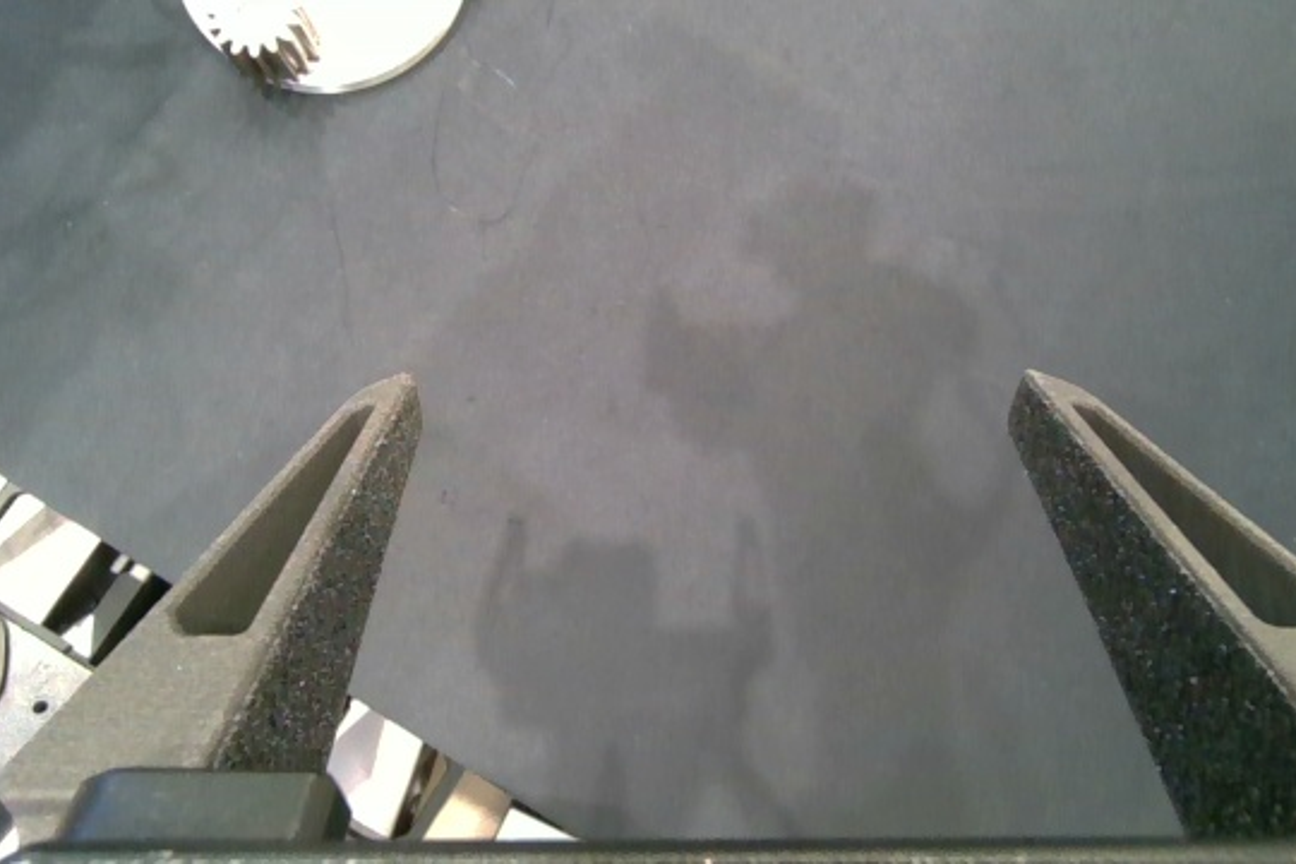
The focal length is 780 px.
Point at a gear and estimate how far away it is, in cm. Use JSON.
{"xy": [274, 58], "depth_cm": 35.6}
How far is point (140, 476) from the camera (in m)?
0.348
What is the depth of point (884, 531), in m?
0.361
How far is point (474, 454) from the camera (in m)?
0.356
